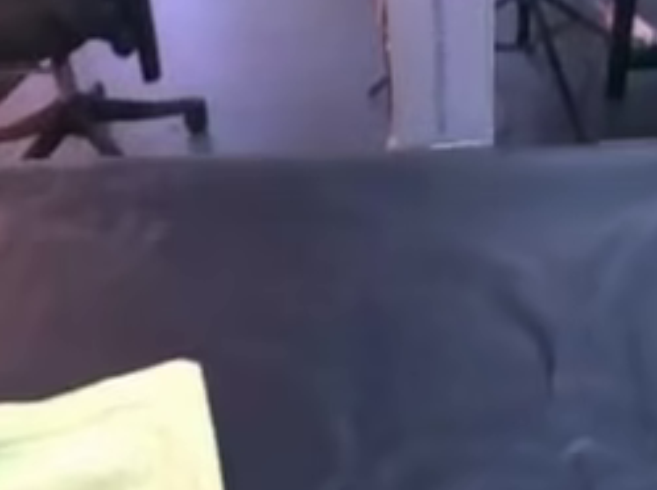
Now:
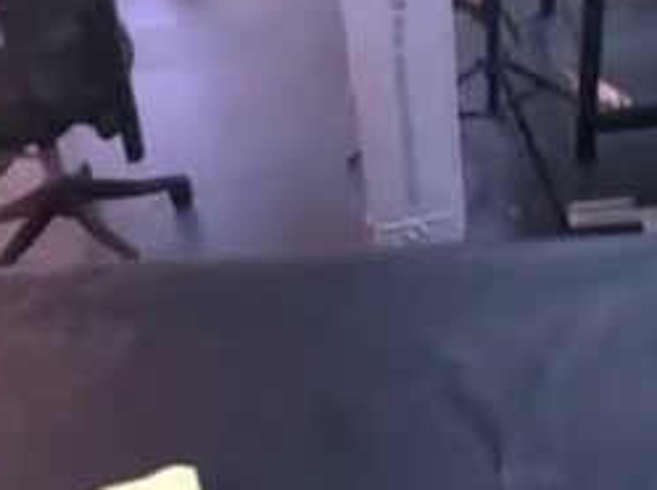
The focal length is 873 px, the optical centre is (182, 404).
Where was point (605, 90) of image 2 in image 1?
[639, 26]
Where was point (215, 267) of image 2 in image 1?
[249, 164]
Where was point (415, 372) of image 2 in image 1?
[462, 274]
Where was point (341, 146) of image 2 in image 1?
[364, 75]
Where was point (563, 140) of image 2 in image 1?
[593, 76]
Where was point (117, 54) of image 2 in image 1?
out of view
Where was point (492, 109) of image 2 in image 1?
[521, 41]
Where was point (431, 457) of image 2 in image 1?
[479, 359]
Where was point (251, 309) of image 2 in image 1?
[288, 207]
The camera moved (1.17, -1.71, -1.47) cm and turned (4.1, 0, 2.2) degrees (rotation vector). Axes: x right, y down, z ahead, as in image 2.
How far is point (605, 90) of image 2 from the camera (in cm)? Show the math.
In image 1: (639, 26)
Lens distortion: small
With the camera's turn undone = (639, 26) rotated by (-4.1, 0, -2.2) degrees = (613, 82)
Disparity in x = 613 - 605 = 8 px, too small to triangulate
Estimated depth ≈ 211.0 cm
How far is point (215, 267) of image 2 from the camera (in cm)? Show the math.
In image 1: (249, 164)
Lens distortion: small
With the camera's turn undone = (249, 164) rotated by (-4.1, 0, -2.2) degrees = (240, 228)
Disparity in y = 228 - 267 = -39 px
Pixels from centre = 228 - 404 = -176 px
Depth = (focal length * move down - pixels from centre * move ahead) / disparity = (873 * (-1.71) - (-176) * (-1.47)) / (-39) = (-1492.83 - 258.72) / (-39) = -1751.55 / (-39) = 44.9 cm
